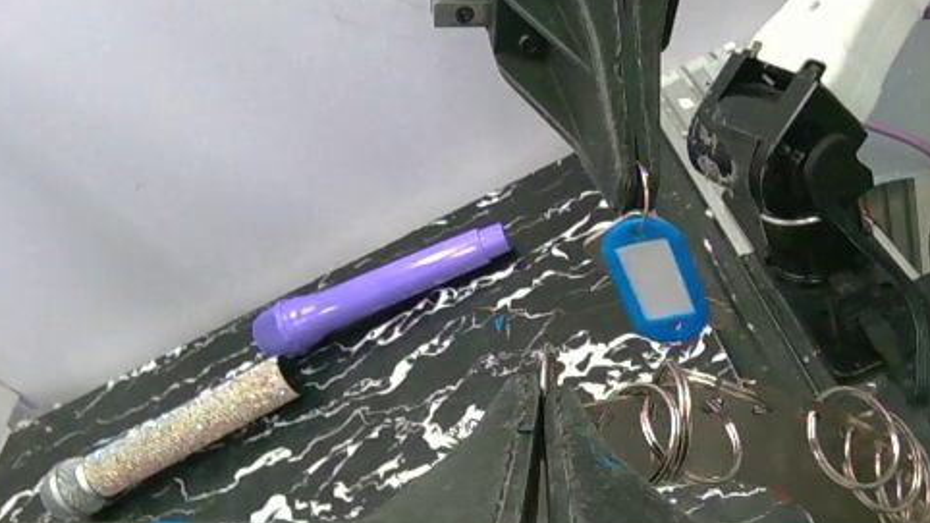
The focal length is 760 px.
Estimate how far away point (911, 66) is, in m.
0.598
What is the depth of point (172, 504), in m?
0.605
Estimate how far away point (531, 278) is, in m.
0.610
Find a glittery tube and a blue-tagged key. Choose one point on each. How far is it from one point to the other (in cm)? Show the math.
Glittery tube: pixel (168, 439), depth ≈ 61.4 cm
Blue-tagged key: pixel (649, 261), depth ≈ 19.4 cm
Offset in the image plane ≈ 35.9 cm
Depth offset = 61.4 − 19.4 = 42.0 cm
Distance = √(offset in the image plane² + depth offset²) = √(35.9² + 42.0²) = 55.3 cm
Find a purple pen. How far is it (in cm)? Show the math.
Location: (298, 323)
Edge pixels: (258, 342), (500, 227)
Size in the image = √((500 − 258)² + (342 − 227)²) = 268 px
Real size ≈ 22.8 cm
Depth = focal length × real size ÷ size in the image = 760 × 22.8 ÷ 268 = 64.7 cm
